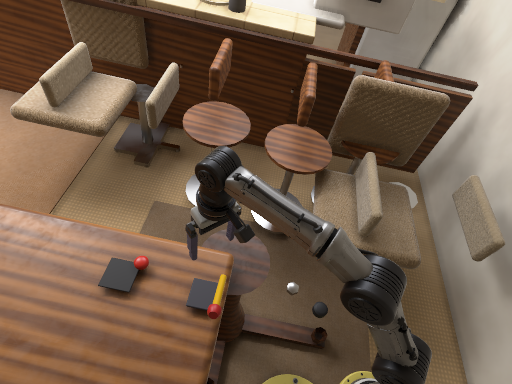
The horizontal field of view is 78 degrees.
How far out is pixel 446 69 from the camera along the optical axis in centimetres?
255.5

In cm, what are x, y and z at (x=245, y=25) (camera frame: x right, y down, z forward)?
(-5.9, -93.0, 177.4)

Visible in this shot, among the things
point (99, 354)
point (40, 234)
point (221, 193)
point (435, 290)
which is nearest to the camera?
point (221, 193)

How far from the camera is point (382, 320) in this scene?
0.434m

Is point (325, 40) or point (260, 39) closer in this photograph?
point (260, 39)

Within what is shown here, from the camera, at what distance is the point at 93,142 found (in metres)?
2.310

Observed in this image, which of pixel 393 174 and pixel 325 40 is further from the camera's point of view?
pixel 325 40

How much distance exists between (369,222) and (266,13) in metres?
1.339

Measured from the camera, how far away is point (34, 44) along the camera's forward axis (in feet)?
7.105

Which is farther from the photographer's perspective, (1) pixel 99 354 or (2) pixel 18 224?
(2) pixel 18 224

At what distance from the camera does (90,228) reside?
1.062 meters

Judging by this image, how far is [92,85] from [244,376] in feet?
5.903

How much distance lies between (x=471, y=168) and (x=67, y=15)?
2.632 m

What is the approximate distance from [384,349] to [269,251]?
1476mm

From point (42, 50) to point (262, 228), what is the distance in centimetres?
194.5

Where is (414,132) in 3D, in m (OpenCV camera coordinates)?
(0.821, -0.308, 1.645)

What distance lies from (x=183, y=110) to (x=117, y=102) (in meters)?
0.633

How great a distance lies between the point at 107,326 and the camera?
2.905ft

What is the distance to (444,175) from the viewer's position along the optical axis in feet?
7.448

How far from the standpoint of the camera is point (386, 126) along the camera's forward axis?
1644 mm

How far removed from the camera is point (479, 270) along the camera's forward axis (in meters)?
1.754

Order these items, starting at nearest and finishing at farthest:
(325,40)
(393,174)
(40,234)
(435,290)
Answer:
(40,234), (435,290), (393,174), (325,40)

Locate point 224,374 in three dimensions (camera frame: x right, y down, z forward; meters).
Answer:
(-0.151, 0.872, 1.519)
